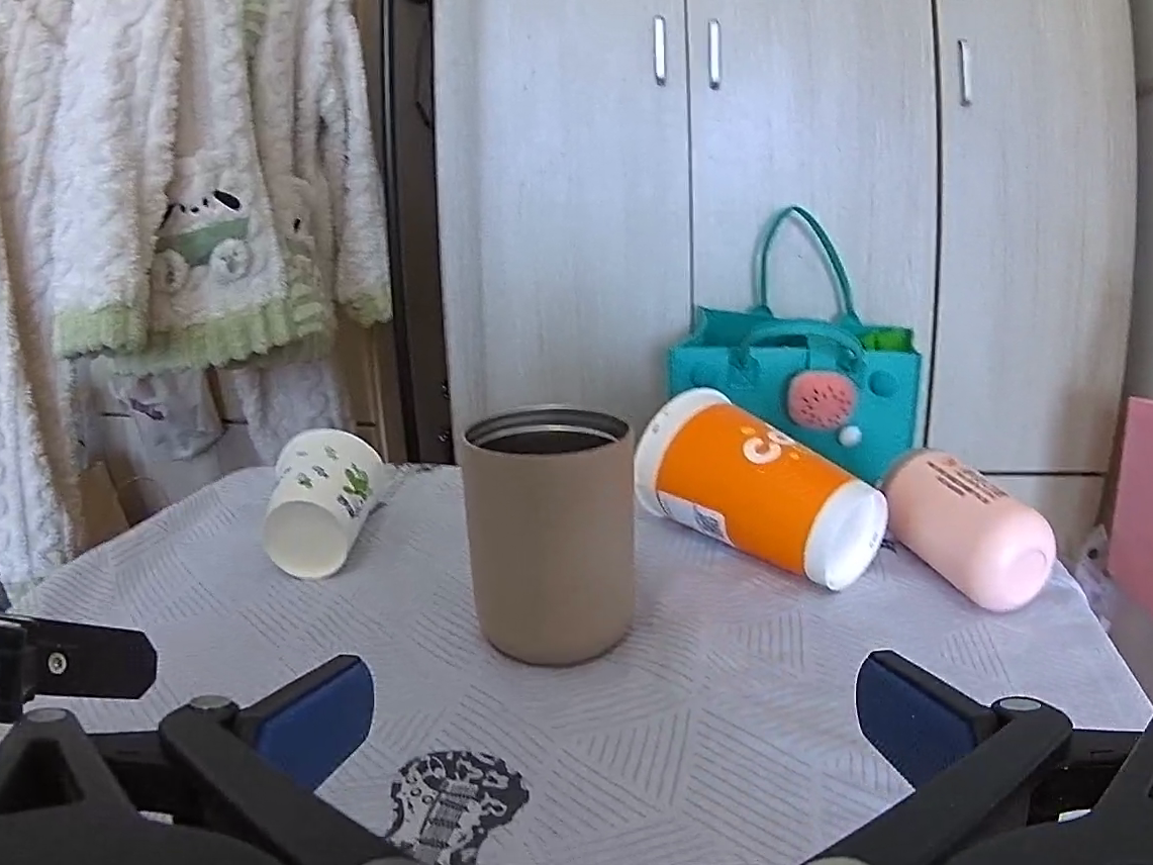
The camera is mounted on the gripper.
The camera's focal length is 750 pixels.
Question: the orange cup, width
I need it in mm. Tell me briefly.
Answer: Around 68 mm across.

Question: Looking at the tan tumbler, how wide is it? I need it in mm. Tell me briefly.
Answer: Around 69 mm across.

Question: Among the orange cup and the tan tumbler, which one is larger lengthwise? Tell me briefly.
Answer: The orange cup, in real size.

Question: How far apart are the teal felt bag at column 836, row 385 and the pink bottle at column 993, row 545 in real space, point to point? I need it in mm. Tell me briefly.
Answer: About 472 mm apart.

Question: If I'm looking through this camera, how far away is the pink bottle? I need it in mm. Tell me briefly.
Answer: Depth: 343 mm.

